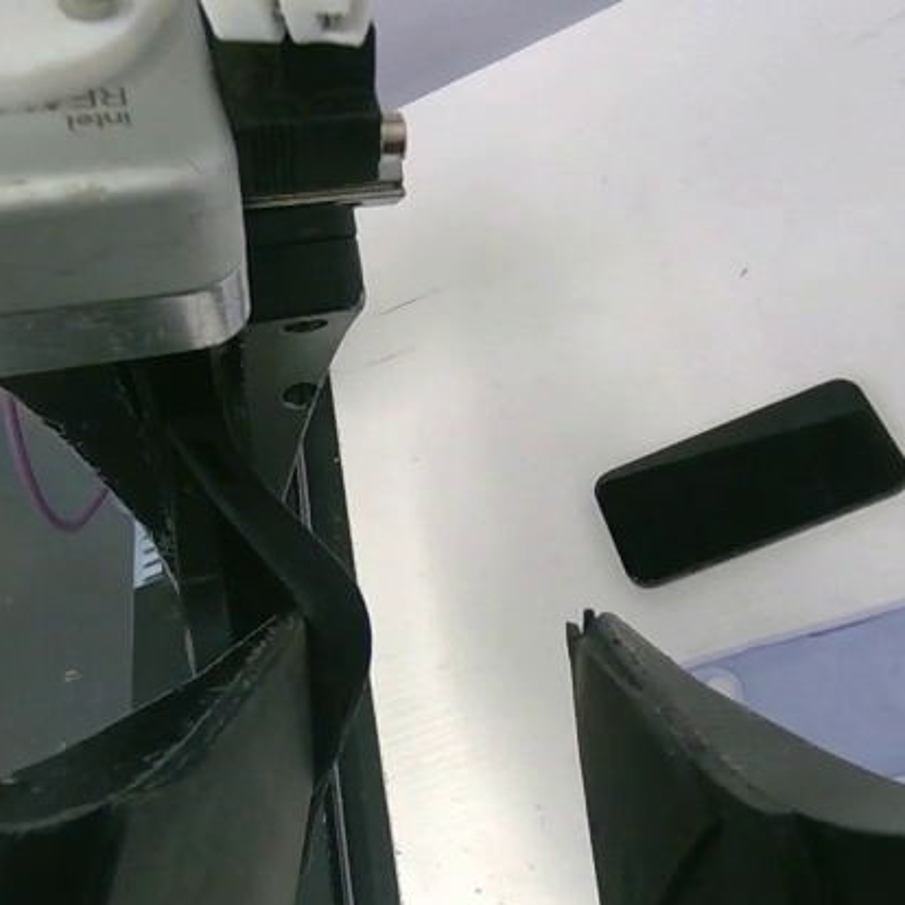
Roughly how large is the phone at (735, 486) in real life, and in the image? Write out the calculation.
Real span ~ 14.5 cm
Opposite edges: (613, 535), (886, 428)
Span in pixels = sqrt((886 - 613)**2 + (535 - 428)**2) = 293 px
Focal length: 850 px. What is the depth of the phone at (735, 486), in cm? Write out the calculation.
Distance from the camera = focal length * real span / span in pixels = 850 * 14.5 / 293 = 42.1 cm
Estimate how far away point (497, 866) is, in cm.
41.0
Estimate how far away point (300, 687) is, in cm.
13.1
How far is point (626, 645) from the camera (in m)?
0.122
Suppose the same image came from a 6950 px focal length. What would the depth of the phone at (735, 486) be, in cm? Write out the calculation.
Distance from the camera = focal length * real span / span in pixels = 6950 * 14.5 / 293 = 343.9 cm
